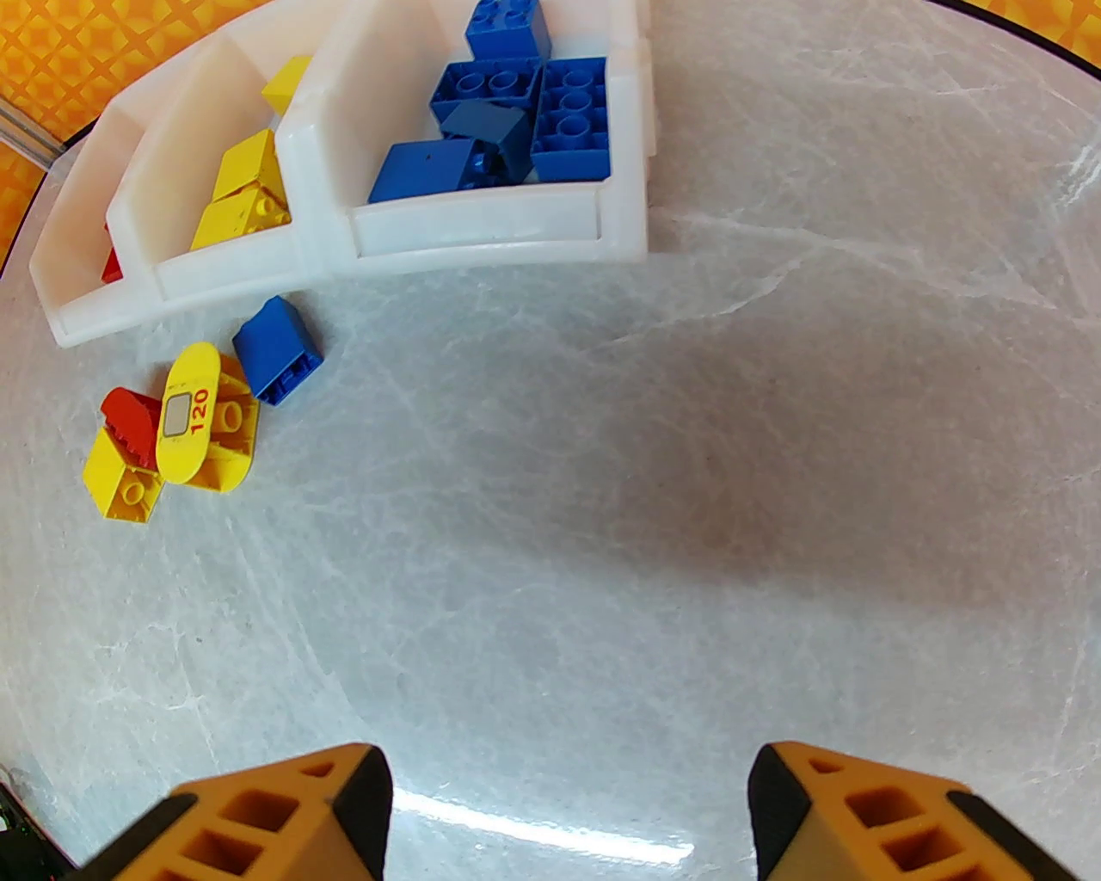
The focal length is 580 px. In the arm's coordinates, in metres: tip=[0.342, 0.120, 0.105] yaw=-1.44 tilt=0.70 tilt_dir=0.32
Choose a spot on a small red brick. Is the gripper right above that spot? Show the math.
Small red brick: at (128, 413)
Going straight down, the gripper lands at: (609, 677)
Gap right in the image ≈ -0.223 m
Gap up in the image ≈ 0.104 m
Image right, in the arm's axes = (cos(yaw), sin(yaw)) = (cos(-1.44), sin(-1.44)) = (0.130, -0.991)
Image up, in the arm's axes = (-sin(yaw), cos(yaw)) = (0.991, 0.130)
Move = gap right * image right + gap up * image up = -0.223 * (0.130, -0.991) + 0.104 * (0.991, 0.130) = (0.074, 0.235) m
Target = tip + move = (0.342, 0.120) + (0.074, 0.235) = (0.416, 0.355) m
Length of the move = sqrt(0.074^2 + 0.235^2) = 0.246 m
Lined up (within 0.02 m)? 0.246 >= 0.02, so no
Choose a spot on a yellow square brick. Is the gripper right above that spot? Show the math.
Yellow square brick: at (119, 483)
Going straight down, the gripper lands at: (609, 677)
Gap right in the image ≈ -0.226 m
Gap up in the image ≈ 0.070 m
Image right, in the arm's axes = (cos(yaw), sin(yaw)) = (cos(-1.44), sin(-1.44)) = (0.130, -0.991)
Image up, in the arm's axes = (-sin(yaw), cos(yaw)) = (0.991, 0.130)
Move = gap right * image right + gap up * image up = -0.226 * (0.130, -0.991) + 0.070 * (0.991, 0.130) = (0.040, 0.233) m
Target = tip + move = (0.342, 0.120) + (0.040, 0.233) = (0.382, 0.353) m
Length of the move = sqrt(0.040^2 + 0.233^2) = 0.236 m
Lined up (within 0.02 m)? 0.236 >= 0.02, so no
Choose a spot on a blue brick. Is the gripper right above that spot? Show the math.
Blue brick: at (276, 348)
Going straight down, the gripper lands at: (609, 677)
Gap right in the image ≈ -0.135 m
Gap up in the image ≈ 0.128 m
Image right, in the arm's axes = (cos(yaw), sin(yaw)) = (cos(-1.44), sin(-1.44)) = (0.130, -0.991)
Image up, in the arm's axes = (-sin(yaw), cos(yaw)) = (0.991, 0.130)
Move = gap right * image right + gap up * image up = -0.135 * (0.130, -0.991) + 0.128 * (0.991, 0.130) = (0.109, 0.150) m
Target = tip + move = (0.342, 0.120) + (0.109, 0.150) = (0.451, 0.270) m
Length of the move = sqrt(0.109^2 + 0.150^2) = 0.185 m
Lined up (within 0.02 m)? 0.185 >= 0.02, so no
